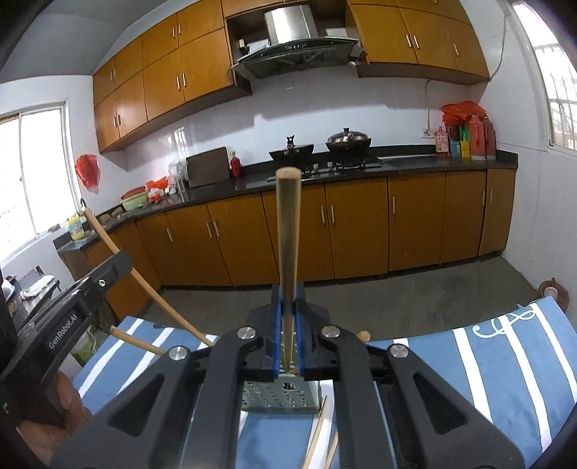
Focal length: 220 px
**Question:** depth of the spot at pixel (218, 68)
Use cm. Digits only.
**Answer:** 116

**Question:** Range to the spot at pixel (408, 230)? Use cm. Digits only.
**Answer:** 127

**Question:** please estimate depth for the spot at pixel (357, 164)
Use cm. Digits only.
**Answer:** 134

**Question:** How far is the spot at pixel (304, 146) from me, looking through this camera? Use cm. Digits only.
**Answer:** 133

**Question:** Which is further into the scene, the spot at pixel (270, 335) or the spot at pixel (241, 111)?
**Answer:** spot at pixel (241, 111)

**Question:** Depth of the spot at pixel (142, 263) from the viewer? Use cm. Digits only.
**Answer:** 156

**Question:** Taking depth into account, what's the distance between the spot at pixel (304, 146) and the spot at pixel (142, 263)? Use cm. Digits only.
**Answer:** 156

